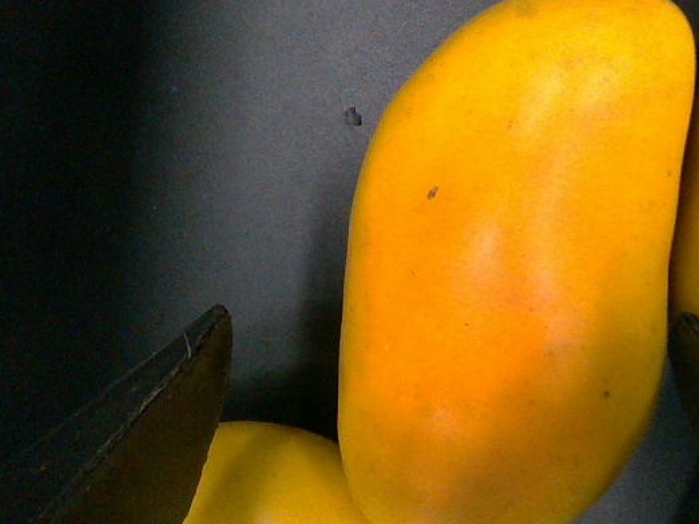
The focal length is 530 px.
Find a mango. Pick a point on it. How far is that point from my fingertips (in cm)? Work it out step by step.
Where the fingertips would meet: at (448, 329), depth: about 10.0 cm
Mango: at (515, 151), depth: about 7.9 cm
Forward = object depth - fingertip depth = 7.9 - 10.0 = -2.1 cm
Right of the fingertips: about 0.8 cm
Down from the fingertips: about -3.1 cm
Straight-line distance = sqrt(forward^2 + right^2 + down^2) = sqrt((-2.1)^2 + 0.8^2 + (-3.1)^2) = 3.8 cm
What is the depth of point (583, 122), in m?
0.079
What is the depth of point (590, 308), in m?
0.082
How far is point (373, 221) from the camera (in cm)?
8.9
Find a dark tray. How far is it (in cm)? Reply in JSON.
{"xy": [179, 83], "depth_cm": 13.8}
